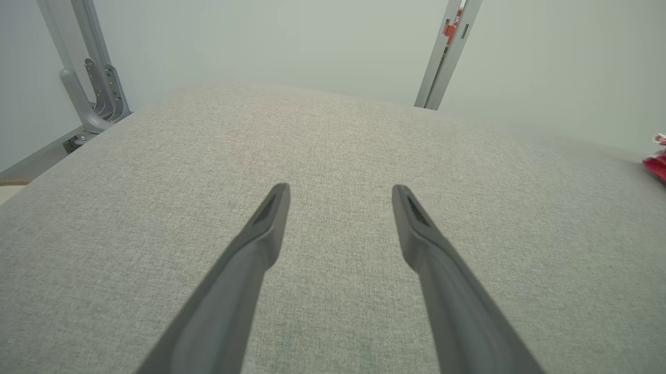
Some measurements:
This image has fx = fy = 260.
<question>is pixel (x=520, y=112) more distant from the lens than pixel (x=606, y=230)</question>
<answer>yes</answer>
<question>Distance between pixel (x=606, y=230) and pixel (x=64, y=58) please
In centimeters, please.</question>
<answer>121.5</answer>
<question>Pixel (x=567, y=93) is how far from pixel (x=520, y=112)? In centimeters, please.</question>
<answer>13.1</answer>
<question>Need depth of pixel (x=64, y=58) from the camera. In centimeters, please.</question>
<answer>67.9</answer>
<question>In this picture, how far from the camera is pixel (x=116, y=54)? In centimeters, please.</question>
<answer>77.1</answer>
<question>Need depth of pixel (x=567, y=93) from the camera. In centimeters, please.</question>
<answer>71.2</answer>
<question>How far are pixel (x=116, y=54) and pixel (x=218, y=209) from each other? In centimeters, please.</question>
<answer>91.4</answer>
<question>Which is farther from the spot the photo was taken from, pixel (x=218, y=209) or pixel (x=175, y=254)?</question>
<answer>pixel (x=218, y=209)</answer>
